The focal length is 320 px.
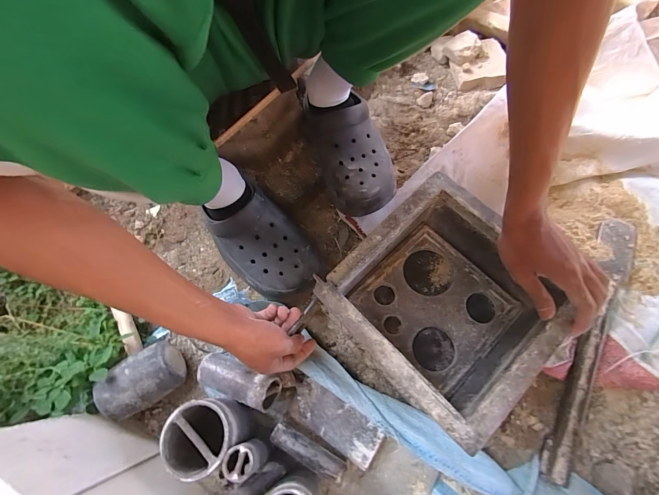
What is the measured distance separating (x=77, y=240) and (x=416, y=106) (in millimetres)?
577

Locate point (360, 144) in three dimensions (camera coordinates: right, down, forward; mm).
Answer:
(50, -164, 502)

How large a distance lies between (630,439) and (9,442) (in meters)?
0.71

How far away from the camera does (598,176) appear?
542 millimetres

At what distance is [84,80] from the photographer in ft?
0.46

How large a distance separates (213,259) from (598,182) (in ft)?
2.20

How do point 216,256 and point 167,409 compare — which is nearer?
point 167,409

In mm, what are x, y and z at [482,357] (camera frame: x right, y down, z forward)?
(214, 154, 441)

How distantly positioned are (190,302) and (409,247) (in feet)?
1.07

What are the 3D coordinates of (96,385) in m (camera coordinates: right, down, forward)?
(-0.292, 0.172, 0.396)

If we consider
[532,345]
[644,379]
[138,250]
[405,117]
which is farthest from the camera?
[405,117]

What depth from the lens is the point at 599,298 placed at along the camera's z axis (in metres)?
0.35

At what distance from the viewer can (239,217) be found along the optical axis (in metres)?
0.46

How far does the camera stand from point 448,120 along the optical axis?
1.926 feet

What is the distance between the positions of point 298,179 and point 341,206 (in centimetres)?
12.7

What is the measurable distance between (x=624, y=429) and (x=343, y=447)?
38.4 cm

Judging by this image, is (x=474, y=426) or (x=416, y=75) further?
(x=416, y=75)

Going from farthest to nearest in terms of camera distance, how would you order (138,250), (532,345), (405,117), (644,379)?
(405,117) → (644,379) → (532,345) → (138,250)

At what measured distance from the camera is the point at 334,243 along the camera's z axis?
0.53m

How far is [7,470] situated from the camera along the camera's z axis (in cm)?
25.6

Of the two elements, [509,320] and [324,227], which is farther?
[324,227]

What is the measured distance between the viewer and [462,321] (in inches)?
18.13

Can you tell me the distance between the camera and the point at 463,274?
1.596 feet
